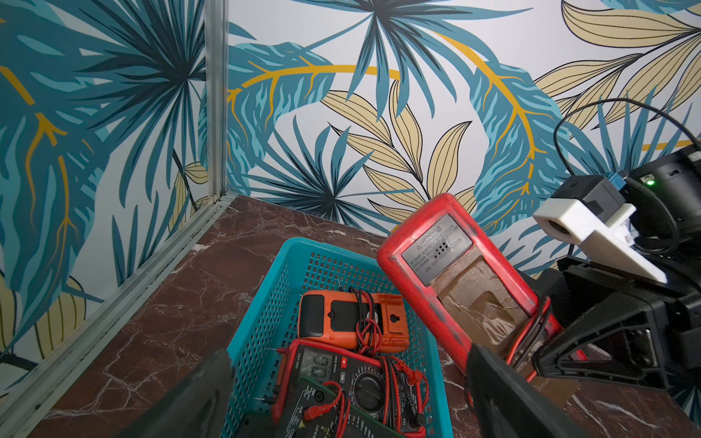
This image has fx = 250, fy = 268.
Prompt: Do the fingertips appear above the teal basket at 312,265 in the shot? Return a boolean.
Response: False.

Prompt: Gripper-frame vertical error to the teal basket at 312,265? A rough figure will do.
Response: The up/down offset of the teal basket at 312,265 from the tool axis, in the gripper's own frame, is 0.19 m down.

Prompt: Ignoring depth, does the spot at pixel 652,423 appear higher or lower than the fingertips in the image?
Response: In the image, the spot at pixel 652,423 appears lower than the fingertips.

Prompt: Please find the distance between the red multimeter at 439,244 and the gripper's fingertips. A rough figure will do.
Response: 0.14 m.

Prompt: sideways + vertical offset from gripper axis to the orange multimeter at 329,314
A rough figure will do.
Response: Move 0.03 m to the left and 0.19 m down.

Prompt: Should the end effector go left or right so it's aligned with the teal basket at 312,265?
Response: Left.

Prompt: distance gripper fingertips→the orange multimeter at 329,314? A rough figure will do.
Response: Around 0.28 m, I'd say.

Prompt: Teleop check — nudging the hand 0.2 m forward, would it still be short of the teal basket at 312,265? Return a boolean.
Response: true

